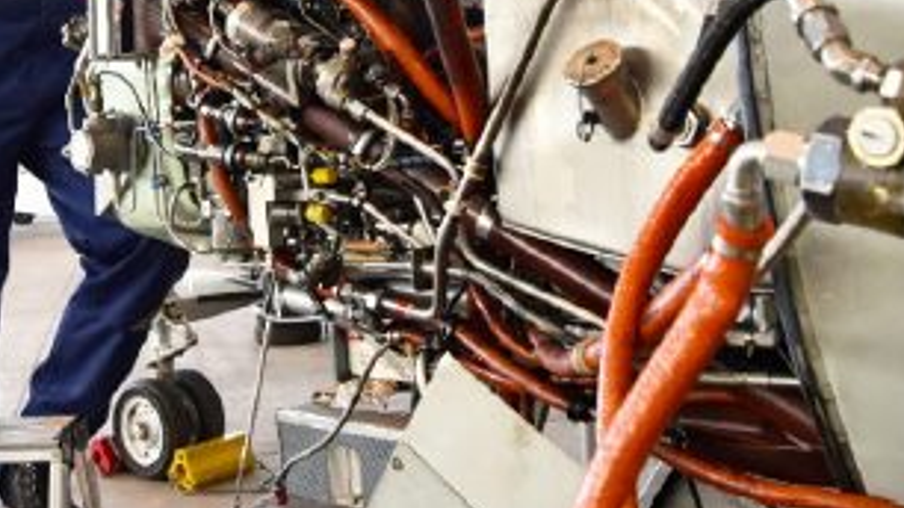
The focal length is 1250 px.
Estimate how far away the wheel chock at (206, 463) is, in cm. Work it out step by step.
Endpoints: (168, 475), (253, 452)
True size ≈ 24.4 cm
Size in the image = √((253 − 168)² + (475 − 452)²) = 88 px
Depth = focal length × true size / size in the image = 1250 × 24.4 / 88 = 346.6 cm
